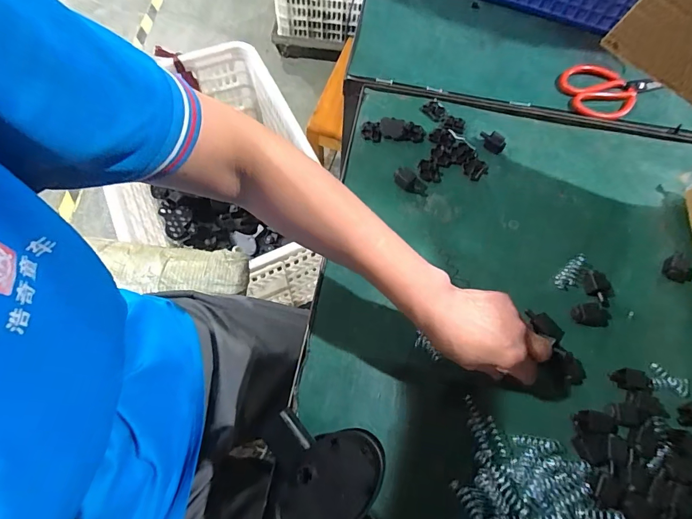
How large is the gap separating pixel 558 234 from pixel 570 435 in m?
0.227

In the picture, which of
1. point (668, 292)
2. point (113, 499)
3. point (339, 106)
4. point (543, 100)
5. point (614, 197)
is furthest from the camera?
point (339, 106)

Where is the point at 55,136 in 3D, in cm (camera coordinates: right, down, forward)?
(-14.7, -6.2, 19.8)

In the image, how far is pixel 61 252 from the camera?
236 mm

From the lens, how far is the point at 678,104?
22.14 inches

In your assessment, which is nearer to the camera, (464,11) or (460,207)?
(460,207)

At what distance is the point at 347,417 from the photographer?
38.6 centimetres

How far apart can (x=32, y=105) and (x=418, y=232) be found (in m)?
0.368

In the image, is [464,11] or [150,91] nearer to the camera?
[150,91]

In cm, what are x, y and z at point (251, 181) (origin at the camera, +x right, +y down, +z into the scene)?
(-7.5, -6.2, 31.0)

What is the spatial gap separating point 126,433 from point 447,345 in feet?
0.929

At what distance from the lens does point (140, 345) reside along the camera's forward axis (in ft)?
1.221

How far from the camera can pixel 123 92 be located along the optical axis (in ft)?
0.710

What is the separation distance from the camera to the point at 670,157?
53.0 centimetres

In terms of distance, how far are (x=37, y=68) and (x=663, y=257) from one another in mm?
599

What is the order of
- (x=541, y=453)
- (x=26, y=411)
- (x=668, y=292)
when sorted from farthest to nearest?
(x=668, y=292) > (x=541, y=453) > (x=26, y=411)

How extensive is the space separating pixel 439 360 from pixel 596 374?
0.162m

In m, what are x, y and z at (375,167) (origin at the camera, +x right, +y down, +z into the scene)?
(0.037, -0.115, 0.492)

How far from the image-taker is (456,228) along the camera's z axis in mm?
477

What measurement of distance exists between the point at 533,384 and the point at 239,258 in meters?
0.446

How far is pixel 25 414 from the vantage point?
21.7 centimetres

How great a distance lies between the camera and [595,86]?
0.573 meters

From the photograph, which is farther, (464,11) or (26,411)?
(464,11)
